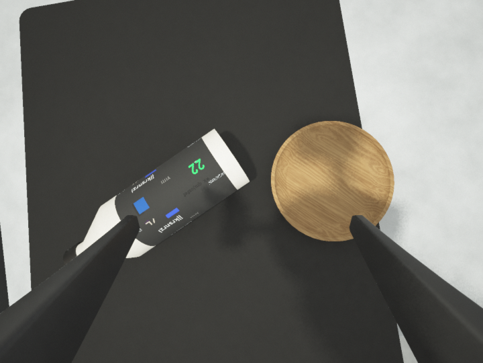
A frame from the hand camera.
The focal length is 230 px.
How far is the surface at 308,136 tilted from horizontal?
about 34 degrees
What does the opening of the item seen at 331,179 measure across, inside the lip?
about 122 millimeters
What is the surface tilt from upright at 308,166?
about 90 degrees
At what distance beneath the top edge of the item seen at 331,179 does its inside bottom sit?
about 12 millimeters
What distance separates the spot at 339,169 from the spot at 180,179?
about 175 millimeters
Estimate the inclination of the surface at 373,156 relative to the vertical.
about 57 degrees
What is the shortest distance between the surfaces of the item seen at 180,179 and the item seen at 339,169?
about 25 millimeters
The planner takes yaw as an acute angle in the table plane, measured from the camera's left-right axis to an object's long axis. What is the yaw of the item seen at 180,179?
about 34 degrees
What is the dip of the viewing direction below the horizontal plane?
about 84 degrees
